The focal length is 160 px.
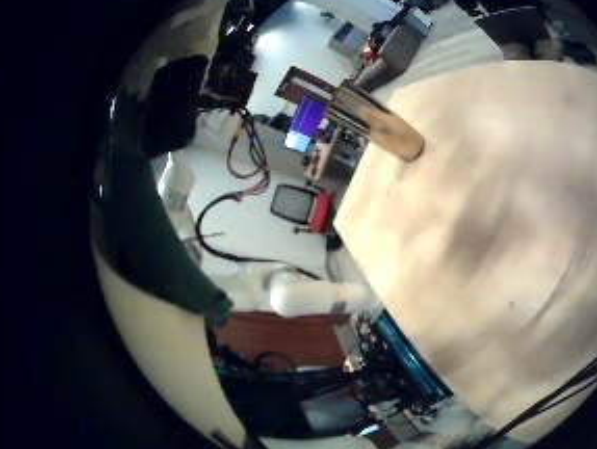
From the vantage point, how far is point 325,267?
2202mm

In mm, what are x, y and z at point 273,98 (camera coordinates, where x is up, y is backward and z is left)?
(2661, -2981, 820)

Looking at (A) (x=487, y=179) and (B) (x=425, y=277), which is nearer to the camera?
(A) (x=487, y=179)

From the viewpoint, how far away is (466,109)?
153mm

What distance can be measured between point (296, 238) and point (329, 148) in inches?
53.70

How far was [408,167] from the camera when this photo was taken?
346 mm

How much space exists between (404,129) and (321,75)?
4063 mm

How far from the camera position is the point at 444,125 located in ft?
0.74

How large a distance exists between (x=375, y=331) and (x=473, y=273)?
391mm

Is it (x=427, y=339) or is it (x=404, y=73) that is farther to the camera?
(x=404, y=73)

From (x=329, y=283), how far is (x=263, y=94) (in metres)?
3.98

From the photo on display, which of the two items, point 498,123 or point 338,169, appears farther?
point 338,169

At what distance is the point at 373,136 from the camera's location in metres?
0.31

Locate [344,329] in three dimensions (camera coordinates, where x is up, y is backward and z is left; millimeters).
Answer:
(-1202, -1572, -400)

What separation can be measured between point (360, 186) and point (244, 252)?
177.9 centimetres

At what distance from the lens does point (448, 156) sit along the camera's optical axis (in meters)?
0.22

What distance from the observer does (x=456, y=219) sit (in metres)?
0.19

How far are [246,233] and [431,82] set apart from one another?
223.6 centimetres

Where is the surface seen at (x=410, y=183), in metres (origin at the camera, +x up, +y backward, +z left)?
(0.108, -0.330, -0.291)

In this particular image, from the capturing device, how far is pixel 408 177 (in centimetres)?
34.0

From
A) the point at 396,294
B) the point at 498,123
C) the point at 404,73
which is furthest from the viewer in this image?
the point at 404,73

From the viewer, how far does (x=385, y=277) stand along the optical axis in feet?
1.20

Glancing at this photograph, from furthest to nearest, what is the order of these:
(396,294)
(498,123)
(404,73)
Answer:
(404,73) > (396,294) > (498,123)
